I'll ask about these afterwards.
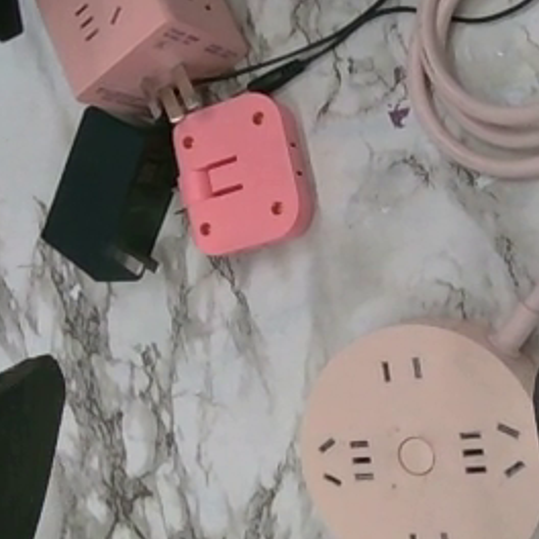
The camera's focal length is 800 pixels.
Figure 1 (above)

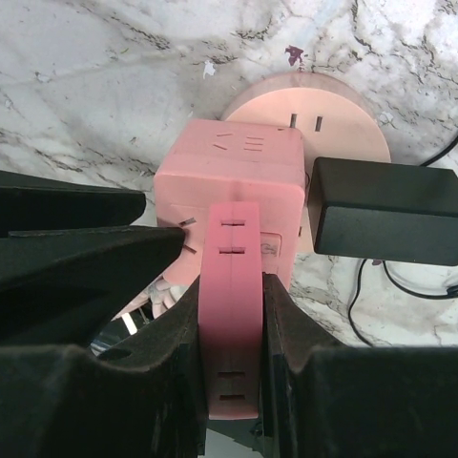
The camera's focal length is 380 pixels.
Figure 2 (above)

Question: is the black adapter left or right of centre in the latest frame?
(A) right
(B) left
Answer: (A)

